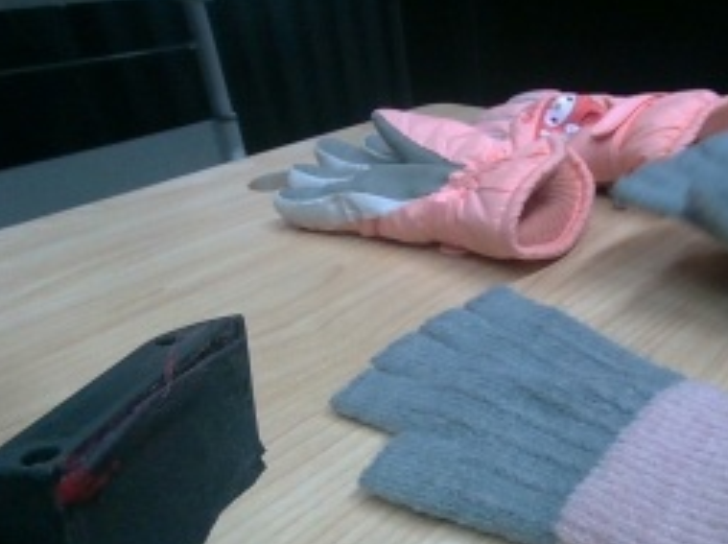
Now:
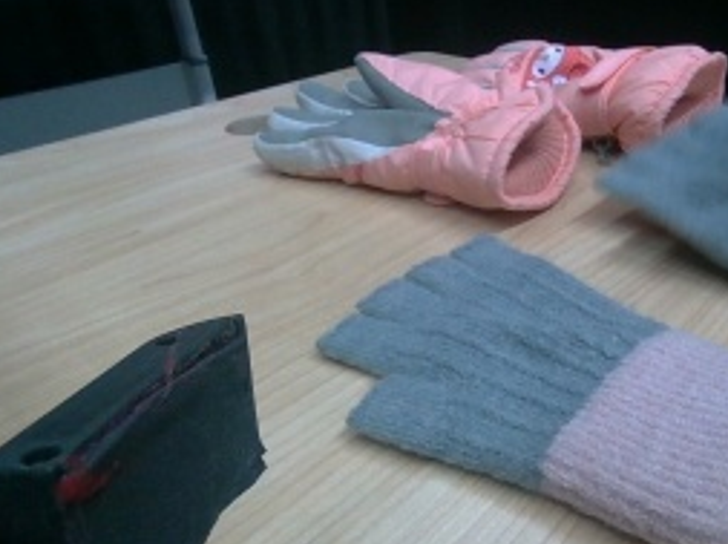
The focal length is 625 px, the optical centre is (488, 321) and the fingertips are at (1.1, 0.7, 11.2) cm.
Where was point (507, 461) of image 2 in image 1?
[521, 522]
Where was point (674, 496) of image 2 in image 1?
out of view
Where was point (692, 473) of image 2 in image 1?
[711, 535]
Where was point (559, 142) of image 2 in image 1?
[573, 190]
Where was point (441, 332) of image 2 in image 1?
[454, 387]
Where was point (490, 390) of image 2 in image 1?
[504, 447]
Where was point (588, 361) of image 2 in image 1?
[602, 415]
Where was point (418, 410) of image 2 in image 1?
[431, 469]
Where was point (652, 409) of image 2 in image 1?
[668, 466]
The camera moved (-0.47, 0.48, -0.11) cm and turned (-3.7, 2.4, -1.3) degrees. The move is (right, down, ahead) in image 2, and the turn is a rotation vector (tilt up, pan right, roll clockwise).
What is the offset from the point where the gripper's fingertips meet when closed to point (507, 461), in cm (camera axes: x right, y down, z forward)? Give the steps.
Same point in image 1: (521, 522)
Lens distortion: small
With the camera's turn undone = (521, 522) rotated by (3.7, -2.4, 1.3) degrees = (490, 478)
Parallax in x = 490 − 507 = -17 px
Pixels from centre = 490 − 488 = 2 px
Depth = (focal length × move right − pixels from centre × move ahead) ÷ parallax = (625 × (-0.47) − 2 × (-0.11)) ÷ (-17) = (-293.75 − (-0.22)) ÷ (-17) = -293.53 ÷ (-17) = 17.3 cm
Right of the camera = (x − centre x) × depth ÷ focal length = (507 − 488) × 17.3 ÷ 625 = 0.5 cm
Down from the camera = (y − centre y) × depth ÷ focal length = (461 − 321) × 17.3 ÷ 625 = 3.9 cm
Offset = (right, down, depth) − fingertips = (0.5, 3.9, 17.3) − (1.1, 0.7, 11.2) = (-0.6, 3.2, 6.1) cm
Would closing now pinch that exact spot? no
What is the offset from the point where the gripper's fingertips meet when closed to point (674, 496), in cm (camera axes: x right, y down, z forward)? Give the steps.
Same point in image 1: out of view, so can't triangulate
Estimated depth ≈ 15.5 cm
Right of the camera = (x − centre x) × depth ÷ focal length = (674 − 488) × 15.5 ÷ 625 = 4.6 cm
Down from the camera = (y − centre y) × depth ÷ focal length = (496 − 321) × 15.5 ÷ 625 = 4.3 cm
Offset = (right, down, depth) − fingertips = (4.6, 4.3, 15.5) − (1.1, 0.7, 11.2) = (3.5, 3.6, 4.3) cm
Would closing now pinch that exact spot? no
